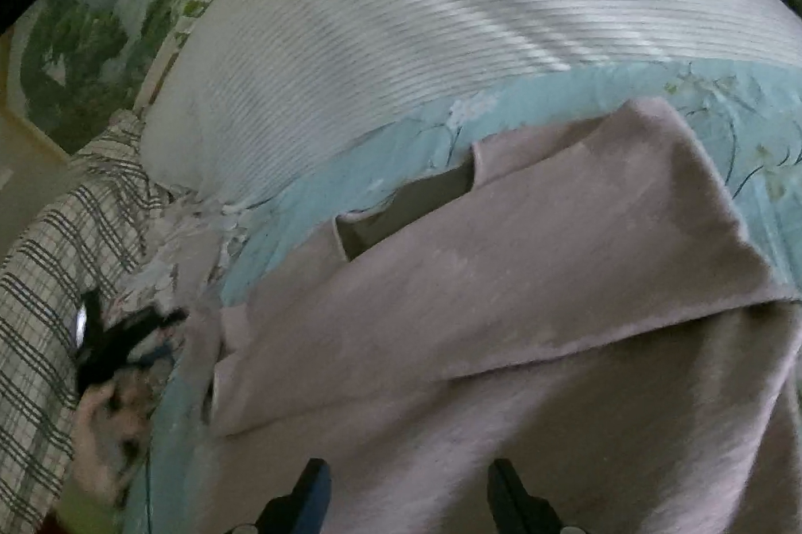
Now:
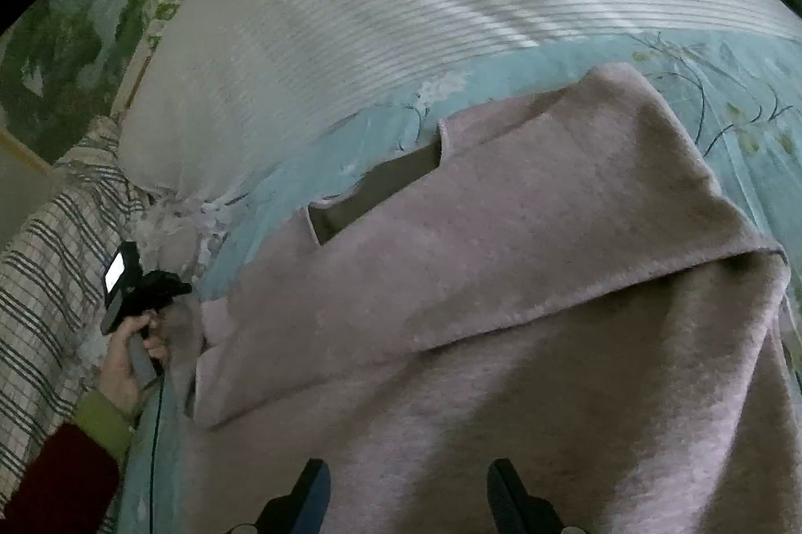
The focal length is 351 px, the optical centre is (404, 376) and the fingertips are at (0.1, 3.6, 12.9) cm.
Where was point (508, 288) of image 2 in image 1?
[541, 322]
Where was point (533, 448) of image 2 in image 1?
[560, 481]
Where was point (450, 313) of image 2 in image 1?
[483, 343]
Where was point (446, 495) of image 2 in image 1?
[471, 520]
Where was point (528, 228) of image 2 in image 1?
[561, 262]
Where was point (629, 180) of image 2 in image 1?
[660, 220]
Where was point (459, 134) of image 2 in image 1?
[492, 158]
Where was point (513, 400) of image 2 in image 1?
[543, 433]
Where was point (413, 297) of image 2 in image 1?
[444, 323]
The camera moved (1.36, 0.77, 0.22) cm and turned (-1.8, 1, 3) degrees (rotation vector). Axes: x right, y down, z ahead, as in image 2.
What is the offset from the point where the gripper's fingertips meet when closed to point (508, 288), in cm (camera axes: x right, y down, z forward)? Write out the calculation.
Match in image 1: (541, 322)
Lens distortion: too large to triangulate
Estimated depth ~ 17.1 cm
Right of the camera ~ 5.3 cm
Down from the camera ~ -4.5 cm
Offset = (right, down, depth) - fingertips = (5.3, -4.5, 17.1) - (0.1, 3.6, 12.9) = (5.2, -8.1, 4.2) cm
Between the fingers? no
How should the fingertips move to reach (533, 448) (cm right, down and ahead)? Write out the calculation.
Match in image 1: (560, 481)
Lens distortion: too large to triangulate
Estimated depth ~ 13.4 cm
Right of the camera ~ 5.3 cm
Down from the camera ~ 2.9 cm
Offset = (right, down, depth) - fingertips = (5.3, 2.9, 13.4) - (0.1, 3.6, 12.9) = (5.2, -0.7, 0.5) cm
Between the fingers? no
